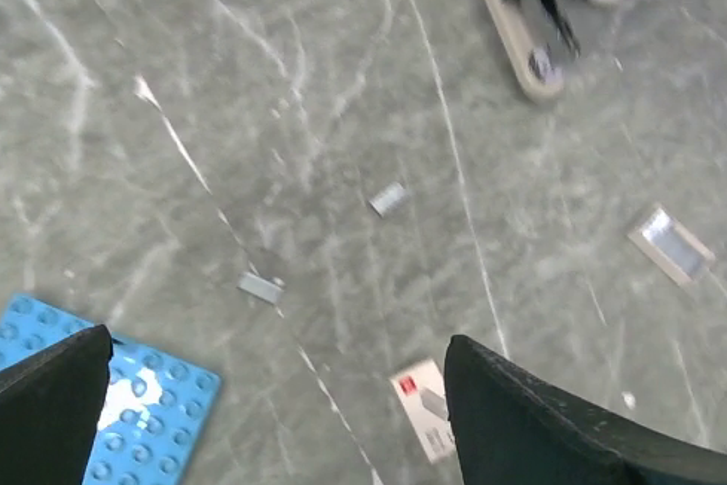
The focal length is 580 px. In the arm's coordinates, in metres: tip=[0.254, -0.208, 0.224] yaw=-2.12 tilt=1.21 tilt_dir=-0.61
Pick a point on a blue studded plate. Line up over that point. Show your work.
Blue studded plate: at (161, 397)
Spot straight below the gripper: (238, 417)
Offset right in the picture ≈ -0.044 m
Offset up in the picture ≈ 0.008 m
Picture right, in the arm's axes = (cos(yaw), sin(yaw)) = (cos(-2.12), sin(-2.12)) = (-0.522, -0.853)
Picture up, in the arm's axes = (-sin(yaw), cos(yaw)) = (0.853, -0.522)
Move = offset right × picture right + offset up × picture up = -0.044 × (-0.522, -0.853) + 0.008 × (0.853, -0.522) = (0.030, 0.033) m
Target = tip + move = (0.254, -0.208) + (0.030, 0.033) = (0.284, -0.175) m
Distance to move = √(0.030² + 0.033²) = 0.045 m
Already lined up (within 0.02 m)? 0.045 ≥ 0.02, so no
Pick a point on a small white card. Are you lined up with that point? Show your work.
Small white card: at (418, 384)
Spot straight below the gripper: (238, 417)
Offset right in the picture ≈ 0.106 m
Offset up in the picture ≈ 0.020 m
Picture right, in the arm's axes = (cos(yaw), sin(yaw)) = (cos(-2.12), sin(-2.12)) = (-0.522, -0.853)
Picture up, in the arm's axes = (-sin(yaw), cos(yaw)) = (0.853, -0.522)
Move = offset right × picture right + offset up × picture up = 0.106 × (-0.522, -0.853) + 0.020 × (0.853, -0.522) = (-0.038, -0.101) m
Target = tip + move = (0.254, -0.208) + (-0.038, -0.101) = (0.216, -0.309) m
Distance to move = √((-0.038)² + (-0.101)²) = 0.108 m
Lined up (within 0.02 m)? 0.108 ≥ 0.02, so no
